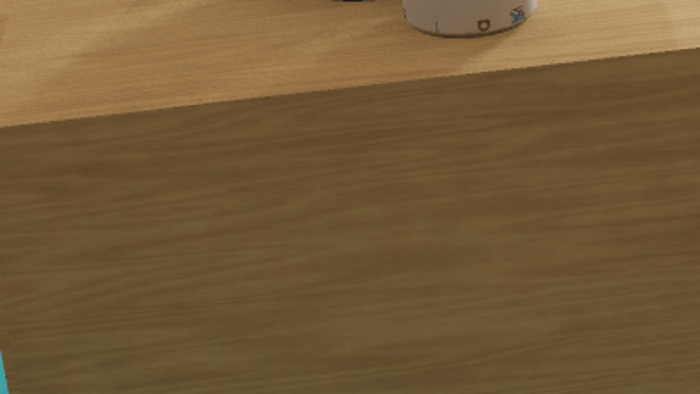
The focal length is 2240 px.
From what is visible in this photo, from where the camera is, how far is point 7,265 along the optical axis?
1.21 metres

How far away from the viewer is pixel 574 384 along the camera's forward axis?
126.3cm

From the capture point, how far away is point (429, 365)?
49.30 inches

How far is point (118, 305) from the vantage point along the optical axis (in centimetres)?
122.5

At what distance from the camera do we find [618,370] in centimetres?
126.1

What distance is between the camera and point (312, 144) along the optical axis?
119.0 cm

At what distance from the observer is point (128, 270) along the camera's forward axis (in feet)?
3.99

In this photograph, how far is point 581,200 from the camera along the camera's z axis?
1.21 meters
